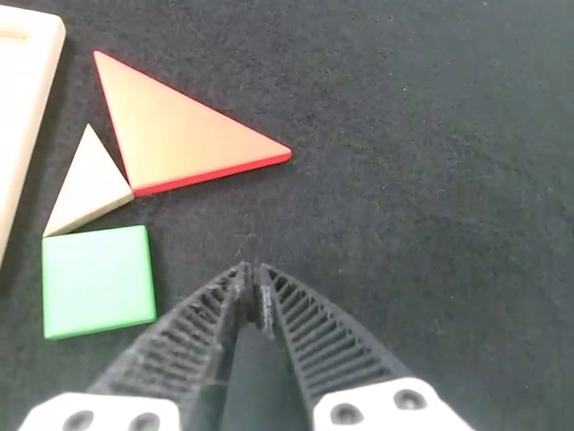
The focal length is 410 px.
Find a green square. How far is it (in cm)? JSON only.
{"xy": [97, 281], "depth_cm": 14.2}
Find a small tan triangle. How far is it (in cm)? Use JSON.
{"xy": [88, 184], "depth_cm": 15.5}
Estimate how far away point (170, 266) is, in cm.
15.6
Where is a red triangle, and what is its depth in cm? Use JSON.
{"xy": [180, 135], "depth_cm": 16.9}
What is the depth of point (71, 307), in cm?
13.7
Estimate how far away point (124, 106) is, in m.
0.168
